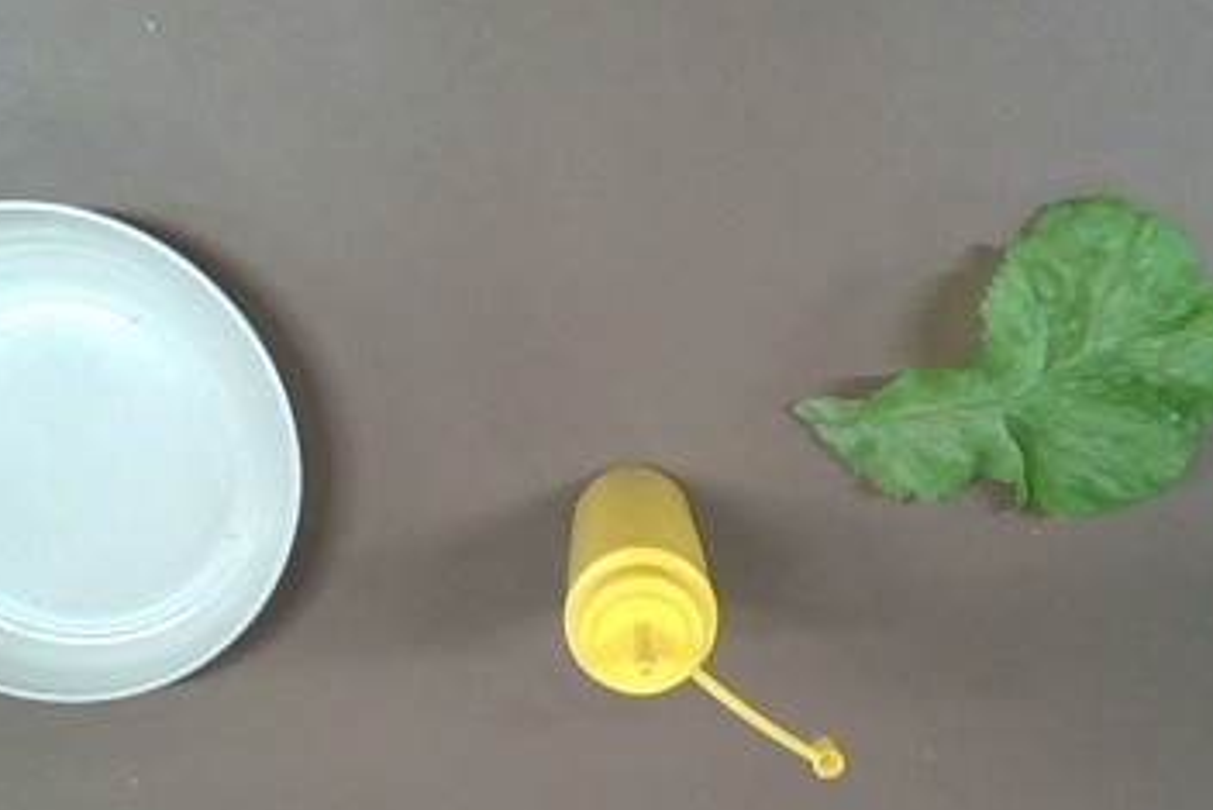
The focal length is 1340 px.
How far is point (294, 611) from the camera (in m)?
0.557
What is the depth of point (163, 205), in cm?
51.4
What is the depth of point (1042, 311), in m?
0.514
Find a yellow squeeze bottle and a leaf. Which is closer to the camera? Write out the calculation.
Yellow squeeze bottle: pixel (642, 618), depth ≈ 39.9 cm
Leaf: pixel (1107, 363), depth ≈ 51.9 cm
Comparison: 39.9 < 51.9
Closer to the camera: yellow squeeze bottle
